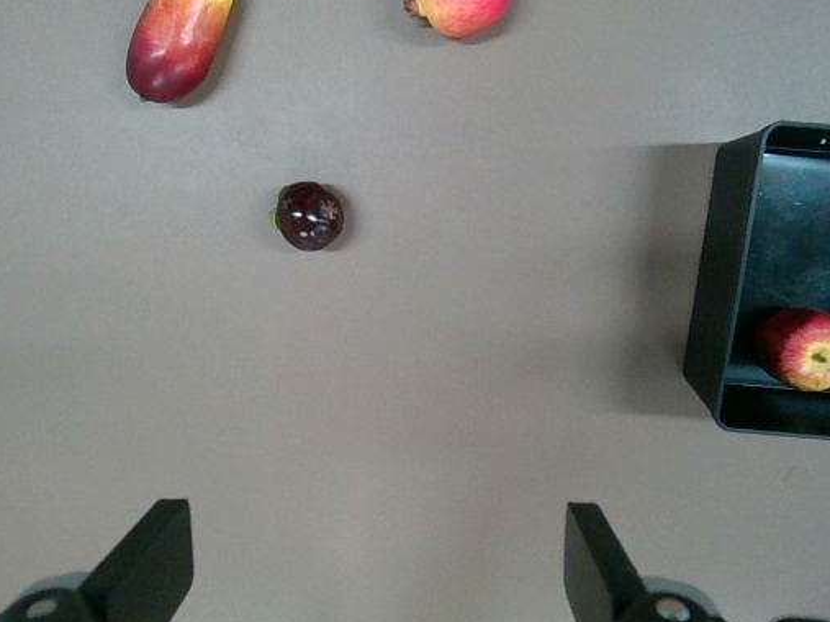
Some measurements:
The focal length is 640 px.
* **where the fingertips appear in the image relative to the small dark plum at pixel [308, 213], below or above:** Below.
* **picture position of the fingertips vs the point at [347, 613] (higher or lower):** Higher.
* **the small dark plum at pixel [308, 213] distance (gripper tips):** 411mm.
